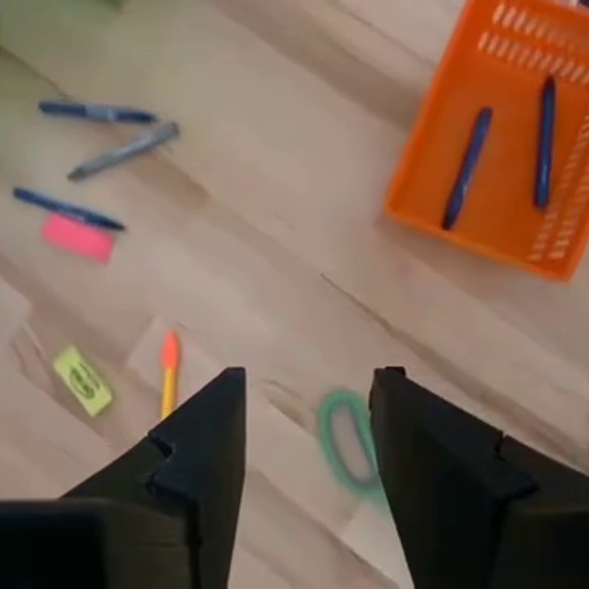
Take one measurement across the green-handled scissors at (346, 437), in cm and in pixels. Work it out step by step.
Actual span ≈ 7.2 cm
Endpoints: (337, 389), (357, 495)
Span in the image = √((357 - 337)² + (495 - 389)²) = 108 px
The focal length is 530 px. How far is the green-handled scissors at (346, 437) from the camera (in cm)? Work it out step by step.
Distance = focal length · actual span / span in the image = 530 · 7.2 / 108 = 35.3 cm
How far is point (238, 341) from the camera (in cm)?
37.0
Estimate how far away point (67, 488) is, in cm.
37.8
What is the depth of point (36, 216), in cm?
38.9
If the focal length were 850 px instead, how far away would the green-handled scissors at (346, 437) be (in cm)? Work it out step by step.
Distance = focal length · actual span / span in the image = 850 · 7.2 / 108 = 56.7 cm
